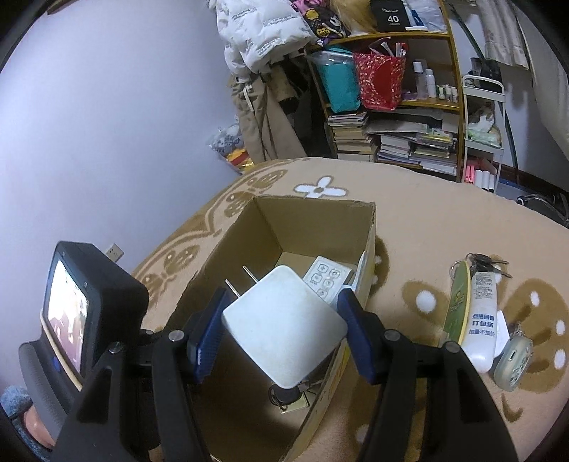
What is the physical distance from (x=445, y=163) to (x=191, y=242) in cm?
108.6

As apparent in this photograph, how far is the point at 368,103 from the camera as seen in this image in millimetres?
744

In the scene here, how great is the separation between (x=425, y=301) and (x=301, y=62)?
1223 millimetres

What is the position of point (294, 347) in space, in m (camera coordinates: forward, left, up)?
(0.090, -0.005, -0.050)

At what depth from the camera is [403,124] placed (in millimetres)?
822

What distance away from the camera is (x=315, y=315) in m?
0.097

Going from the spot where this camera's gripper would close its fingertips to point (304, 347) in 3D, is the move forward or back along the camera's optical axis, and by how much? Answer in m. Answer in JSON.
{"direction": "back", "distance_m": 0.039}

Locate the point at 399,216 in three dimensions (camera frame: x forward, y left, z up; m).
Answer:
(0.306, -0.180, 0.030)

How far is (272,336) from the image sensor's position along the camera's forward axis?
0.093m

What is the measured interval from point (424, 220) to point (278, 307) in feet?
0.955

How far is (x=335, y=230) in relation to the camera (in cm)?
24.0

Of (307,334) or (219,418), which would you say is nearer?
(307,334)

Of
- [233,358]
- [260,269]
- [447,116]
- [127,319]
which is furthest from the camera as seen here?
[447,116]

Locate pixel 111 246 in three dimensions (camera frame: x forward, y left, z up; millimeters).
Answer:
(949, 957, -60)

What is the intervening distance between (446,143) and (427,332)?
0.940 metres

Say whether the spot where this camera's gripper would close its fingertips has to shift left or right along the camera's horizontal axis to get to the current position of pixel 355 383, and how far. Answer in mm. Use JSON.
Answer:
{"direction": "right", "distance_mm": 72}

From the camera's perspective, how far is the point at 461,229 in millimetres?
247

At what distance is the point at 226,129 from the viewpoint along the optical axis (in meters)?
1.185

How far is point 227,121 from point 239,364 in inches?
52.35

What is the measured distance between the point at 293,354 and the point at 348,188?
0.358 metres

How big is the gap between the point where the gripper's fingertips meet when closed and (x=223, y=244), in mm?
117

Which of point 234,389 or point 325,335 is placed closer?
point 325,335

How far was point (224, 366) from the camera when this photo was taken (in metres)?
0.228

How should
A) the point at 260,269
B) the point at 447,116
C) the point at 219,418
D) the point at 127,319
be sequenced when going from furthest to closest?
1. the point at 447,116
2. the point at 260,269
3. the point at 219,418
4. the point at 127,319

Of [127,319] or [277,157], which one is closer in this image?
[127,319]

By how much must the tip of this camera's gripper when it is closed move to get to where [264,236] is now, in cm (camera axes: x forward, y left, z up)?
(15.4, 2.5, 3.6)

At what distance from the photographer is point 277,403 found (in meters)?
0.174
